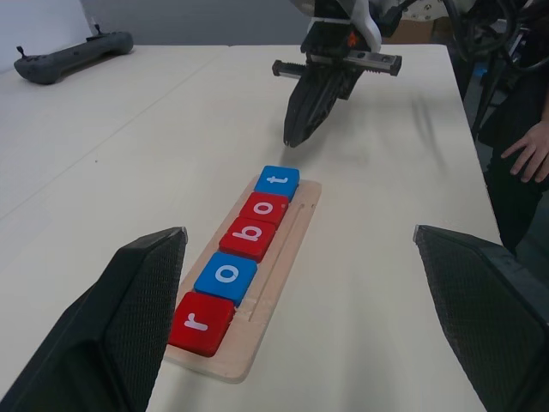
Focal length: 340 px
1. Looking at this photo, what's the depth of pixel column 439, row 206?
0.256 meters.
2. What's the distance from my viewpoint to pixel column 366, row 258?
0.220 meters.
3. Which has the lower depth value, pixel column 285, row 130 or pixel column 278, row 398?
Pixel column 278, row 398.
